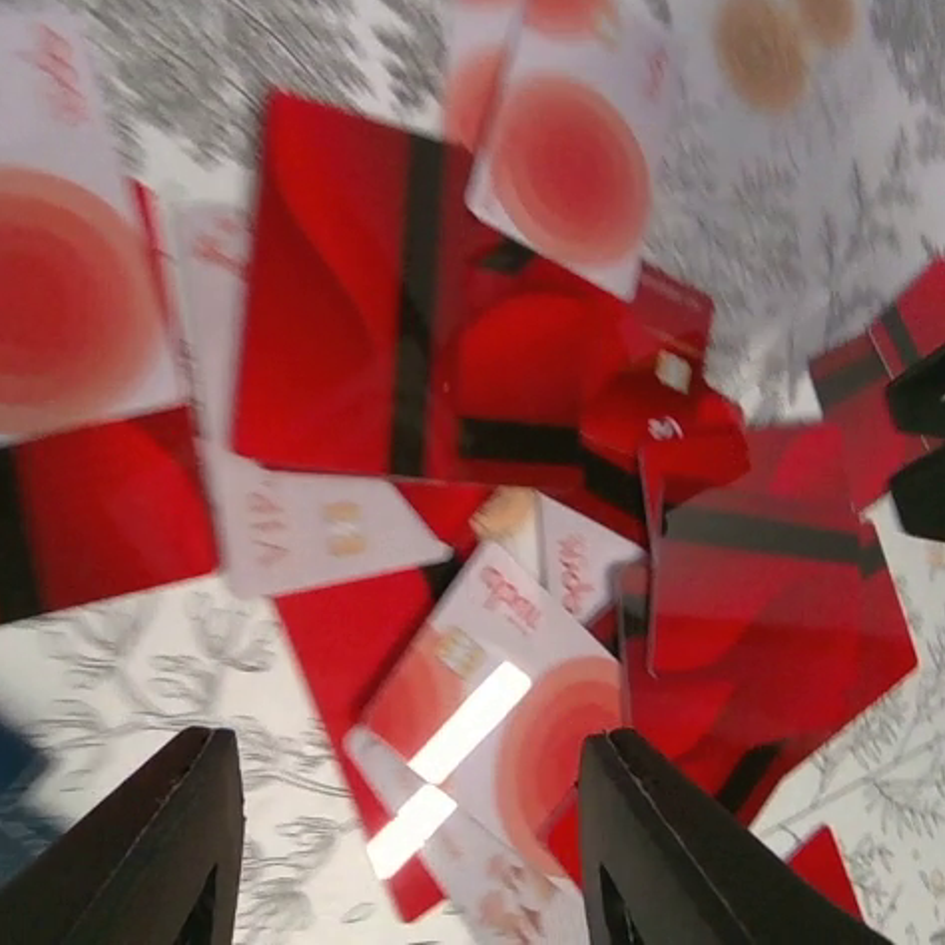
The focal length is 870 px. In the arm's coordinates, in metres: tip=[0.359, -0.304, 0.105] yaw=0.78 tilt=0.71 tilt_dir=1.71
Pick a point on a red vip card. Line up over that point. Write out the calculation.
Red vip card: pixel (920, 321)
Going straight down, the gripper lands at: (206, 676)
Gap right in the image ≈ 0.245 m
Gap up in the image ≈ 0.104 m
Image right, in the arm's axes = (cos(yaw), sin(yaw)) = (cos(0.78), sin(0.78)) = (0.711, 0.703)
Image up, in the arm's axes = (-sin(yaw), cos(yaw)) = (-0.703, 0.711)
Move = gap right × image right + gap up × image up = 0.245 × (0.711, 0.703) + 0.104 × (-0.703, 0.711) = (0.101, 0.246) m
Goal = tip + move = (0.359, -0.304) + (0.101, 0.246) = (0.460, -0.058) m
Length of the move = √(0.101² + 0.246²) = 0.266 m
Lined up before moving (within 0.02 m)? 0.266 ≥ 0.02, so no
